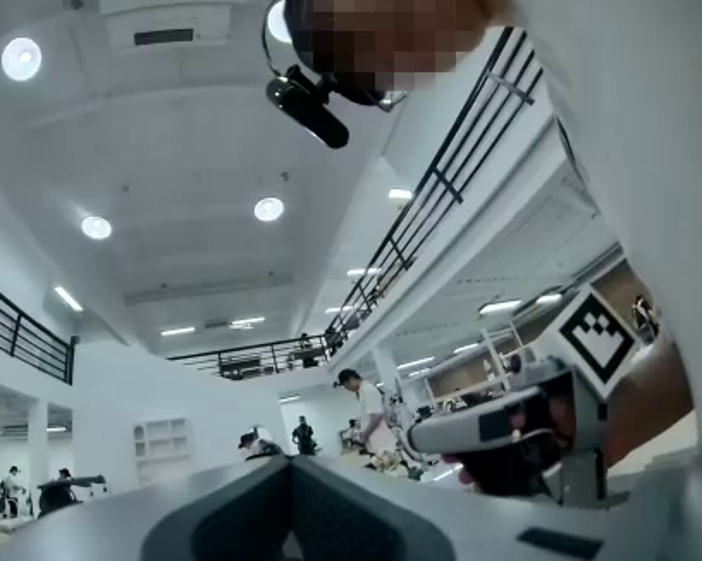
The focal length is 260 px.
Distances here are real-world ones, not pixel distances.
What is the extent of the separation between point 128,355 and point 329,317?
7873 millimetres

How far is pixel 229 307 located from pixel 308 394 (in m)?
3.996

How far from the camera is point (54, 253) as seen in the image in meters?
3.000

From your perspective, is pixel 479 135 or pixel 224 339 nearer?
pixel 479 135

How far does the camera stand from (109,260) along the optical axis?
466.6 centimetres

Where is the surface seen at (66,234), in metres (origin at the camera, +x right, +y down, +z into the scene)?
(-5.579, -1.269, 3.394)

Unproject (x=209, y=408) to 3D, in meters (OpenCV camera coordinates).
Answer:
(-2.338, 2.124, 3.554)

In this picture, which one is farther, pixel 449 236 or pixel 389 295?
pixel 389 295

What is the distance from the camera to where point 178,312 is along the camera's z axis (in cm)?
717.1

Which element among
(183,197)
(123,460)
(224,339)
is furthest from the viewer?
(224,339)

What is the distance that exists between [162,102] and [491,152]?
4.502 m

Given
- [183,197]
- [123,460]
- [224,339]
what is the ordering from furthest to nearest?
[224,339], [183,197], [123,460]

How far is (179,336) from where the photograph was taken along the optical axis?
25.775 ft

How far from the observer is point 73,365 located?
115.88 inches

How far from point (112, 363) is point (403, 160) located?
6042 millimetres

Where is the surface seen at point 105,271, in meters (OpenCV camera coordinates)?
(-6.043, -0.527, 4.808)

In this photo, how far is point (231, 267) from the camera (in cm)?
675.8

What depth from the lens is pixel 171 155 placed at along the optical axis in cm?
380.6

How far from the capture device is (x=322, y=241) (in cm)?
633.5

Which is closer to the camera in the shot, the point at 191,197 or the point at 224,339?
the point at 191,197

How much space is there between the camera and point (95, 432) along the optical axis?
8.097ft

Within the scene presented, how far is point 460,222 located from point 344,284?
6453 millimetres

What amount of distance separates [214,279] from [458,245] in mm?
6424
